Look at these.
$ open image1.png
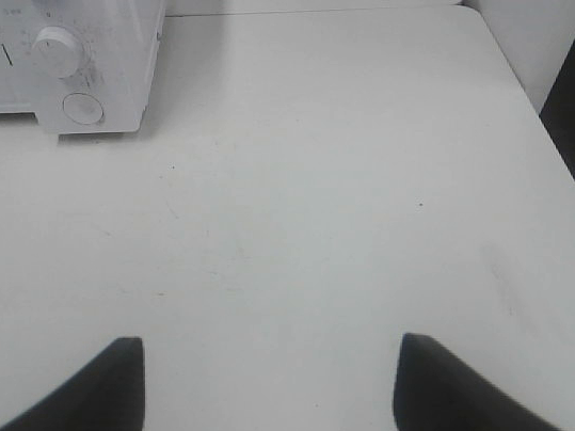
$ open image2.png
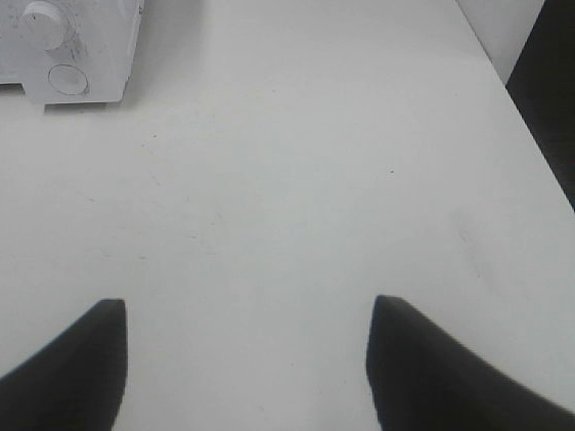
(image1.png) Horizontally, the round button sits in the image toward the left.
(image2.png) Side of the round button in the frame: left.
